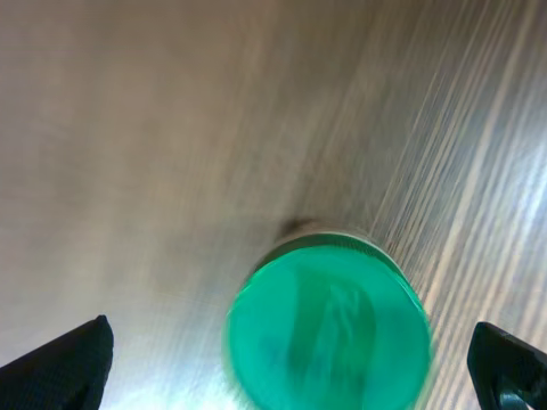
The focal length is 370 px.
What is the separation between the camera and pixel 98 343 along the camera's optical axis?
90 mm

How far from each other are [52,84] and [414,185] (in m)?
0.20

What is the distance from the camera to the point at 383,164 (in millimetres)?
187

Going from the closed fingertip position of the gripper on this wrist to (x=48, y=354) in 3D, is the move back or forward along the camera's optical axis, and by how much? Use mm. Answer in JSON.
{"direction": "back", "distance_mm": 21}

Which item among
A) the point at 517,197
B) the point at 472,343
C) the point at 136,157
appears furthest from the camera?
the point at 136,157

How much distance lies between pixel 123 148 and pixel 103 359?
0.457ft

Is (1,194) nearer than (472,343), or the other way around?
(472,343)

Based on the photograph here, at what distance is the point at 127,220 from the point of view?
0.21 meters

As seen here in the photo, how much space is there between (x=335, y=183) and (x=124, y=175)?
4.55 inches

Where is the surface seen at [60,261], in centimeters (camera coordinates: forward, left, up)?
(21.6, 12.1, -3.2)

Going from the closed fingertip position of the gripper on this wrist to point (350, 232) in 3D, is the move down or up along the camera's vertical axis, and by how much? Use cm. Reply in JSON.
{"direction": "up", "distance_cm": 2.0}

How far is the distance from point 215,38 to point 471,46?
0.13 metres

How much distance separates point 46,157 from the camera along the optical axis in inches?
8.44

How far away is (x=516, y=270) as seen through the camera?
7.07 inches

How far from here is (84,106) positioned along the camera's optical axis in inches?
8.24

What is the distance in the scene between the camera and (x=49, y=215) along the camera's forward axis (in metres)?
0.22

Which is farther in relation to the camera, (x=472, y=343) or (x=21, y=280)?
(x=21, y=280)

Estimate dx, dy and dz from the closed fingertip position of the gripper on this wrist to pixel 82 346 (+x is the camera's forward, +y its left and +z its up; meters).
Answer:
(-0.011, 0.047, 0.003)

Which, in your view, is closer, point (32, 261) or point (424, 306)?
point (424, 306)

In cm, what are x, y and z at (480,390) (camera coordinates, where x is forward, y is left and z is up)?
(8.7, -5.0, -4.5)

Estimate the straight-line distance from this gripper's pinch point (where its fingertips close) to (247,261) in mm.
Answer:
107

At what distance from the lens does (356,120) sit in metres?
0.19

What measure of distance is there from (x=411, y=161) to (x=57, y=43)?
0.20 meters

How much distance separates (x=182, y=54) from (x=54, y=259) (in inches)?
5.40

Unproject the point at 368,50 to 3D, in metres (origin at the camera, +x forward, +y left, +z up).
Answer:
(0.185, -0.049, 0.078)

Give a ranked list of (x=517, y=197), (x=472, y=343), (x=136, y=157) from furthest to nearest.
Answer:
(x=136, y=157) > (x=517, y=197) > (x=472, y=343)

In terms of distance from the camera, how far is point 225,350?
204mm
